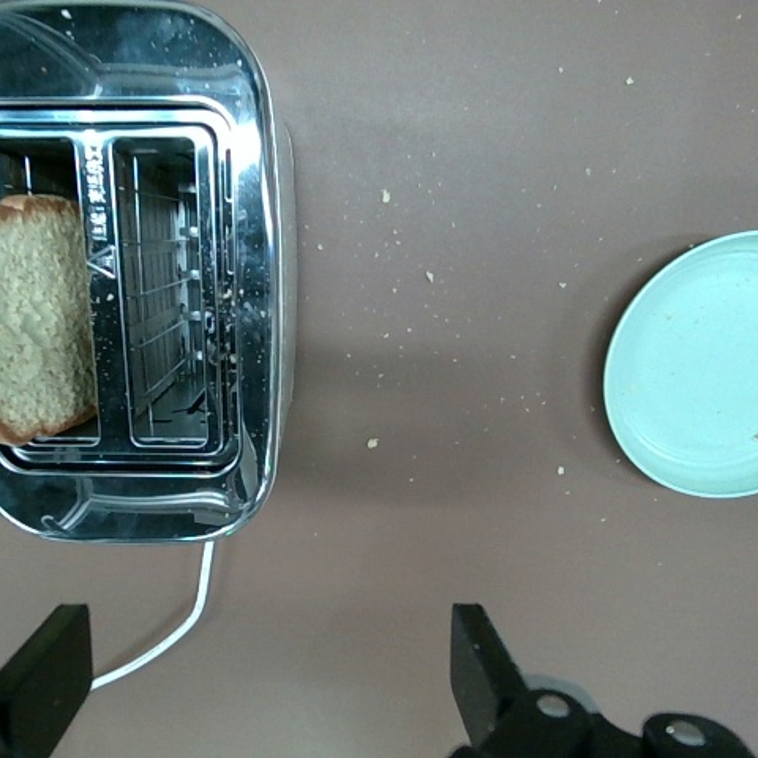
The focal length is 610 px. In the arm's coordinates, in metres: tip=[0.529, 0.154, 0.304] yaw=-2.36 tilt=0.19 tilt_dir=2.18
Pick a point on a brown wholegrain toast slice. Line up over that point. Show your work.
Brown wholegrain toast slice: pixel (10, 275)
Going straight down, the gripper lands at: (311, 358)
Offset right in the picture: about -0.113 m
Offset up in the picture: about 0.083 m
Picture right, in the arm's axes = (cos(yaw), sin(yaw)) = (cos(-2.36), sin(-2.36)) = (-0.710, -0.704)
Picture up, in the arm's axes = (-sin(yaw), cos(yaw)) = (0.704, -0.710)
Move = offset right * picture right + offset up * picture up = -0.113 * (-0.710, -0.704) + 0.083 * (0.704, -0.710) = (0.139, 0.021) m
Goal = tip + move = (0.529, 0.154) + (0.139, 0.021) = (0.668, 0.175) m
Length of the move = sqrt(0.139^2 + 0.021^2) = 0.141 m
Lined up before moving (within 0.02 m)? 0.141 >= 0.02, so no
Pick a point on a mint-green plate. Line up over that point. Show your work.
Mint-green plate: pixel (708, 367)
Going straight down, the gripper lands at: (311, 358)
Offset right in the picture: about 0.299 m
Offset up in the picture: about -0.009 m
Picture right, in the arm's axes = (cos(yaw), sin(yaw)) = (cos(-2.36), sin(-2.36)) = (-0.710, -0.704)
Picture up, in the arm's axes = (-sin(yaw), cos(yaw)) = (0.704, -0.710)
Move = offset right * picture right + offset up * picture up = 0.299 * (-0.710, -0.704) + (-0.009) * (0.704, -0.710) = (-0.219, -0.204) m
Goal = tip + move = (0.529, 0.154) + (-0.219, -0.204) = (0.310, -0.050) m
Length of the move = sqrt((-0.219)^2 + (-0.204)^2) = 0.299 m
Lined up before moving (within 0.02 m)? 0.299 >= 0.02, so no
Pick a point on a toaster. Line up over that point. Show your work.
Toaster: pixel (128, 109)
Going straight down, the gripper lands at: (311, 358)
Offset right in the picture: about -0.067 m
Offset up in the picture: about 0.148 m
Picture right, in the arm's axes = (cos(yaw), sin(yaw)) = (cos(-2.36), sin(-2.36)) = (-0.710, -0.704)
Picture up, in the arm's axes = (-sin(yaw), cos(yaw)) = (0.704, -0.710)
Move = offset right * picture right + offset up * picture up = -0.067 * (-0.710, -0.704) + 0.148 * (0.704, -0.710) = (0.152, -0.058) m
Goal = tip + move = (0.529, 0.154) + (0.152, -0.058) = (0.681, 0.096) m
Length of the move = sqrt(0.152^2 + (-0.058)^2) = 0.163 m
Lined up before moving (within 0.02 m)? 0.163 >= 0.02, so no
